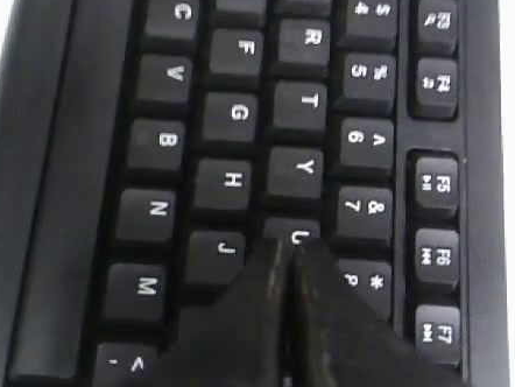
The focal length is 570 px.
Prompt: How much farther forward along the tool axis is the keyboard at (234, 70) than the fingertips, in inches?
Response: 2.2in

Prompt: How much left-right adjustment before the fingers are lined up with the keyboard at (234, 70), in inches?
Response: Left by 0.6in

